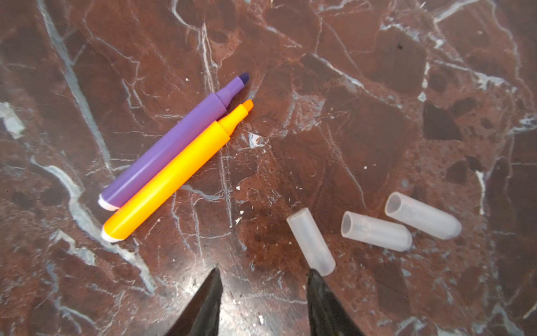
The position of the translucent pen cap @ (303, 225), relative to the purple pen @ (211, 109) in the camera's left/right, up/down and forward/back directions, is 0.058 meters right, 0.069 meters down and 0.007 meters back.
Horizontal move in the image needed to bring the orange pen @ (131, 215) to the translucent pen cap @ (303, 225): right.
the on-screen vertical direction for getting the orange pen @ (131, 215) to the purple pen @ (211, 109) is up
